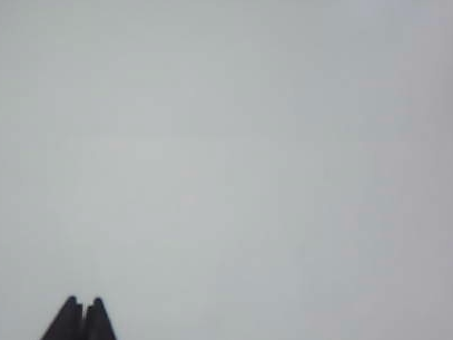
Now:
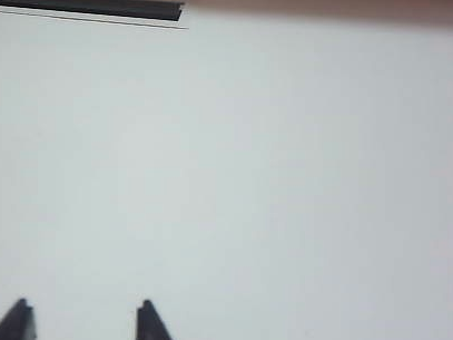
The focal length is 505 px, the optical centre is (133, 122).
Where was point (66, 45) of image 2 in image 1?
out of view
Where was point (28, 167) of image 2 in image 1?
out of view
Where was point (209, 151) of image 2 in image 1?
[52, 38]
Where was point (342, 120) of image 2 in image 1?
[152, 12]
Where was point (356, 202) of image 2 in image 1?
[148, 56]
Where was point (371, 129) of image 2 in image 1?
[171, 15]
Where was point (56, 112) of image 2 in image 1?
out of view
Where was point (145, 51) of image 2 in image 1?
out of view
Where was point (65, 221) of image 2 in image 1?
out of view
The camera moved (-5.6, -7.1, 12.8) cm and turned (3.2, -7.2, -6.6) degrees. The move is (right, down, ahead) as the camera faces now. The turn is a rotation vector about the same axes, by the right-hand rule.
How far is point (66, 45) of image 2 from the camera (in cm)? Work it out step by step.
Match in image 1: out of view, so can't triangulate
Estimated depth ≈ 46.8 cm
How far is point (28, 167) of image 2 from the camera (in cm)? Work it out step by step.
Match in image 1: out of view, so can't triangulate
Estimated depth ≈ 31.5 cm
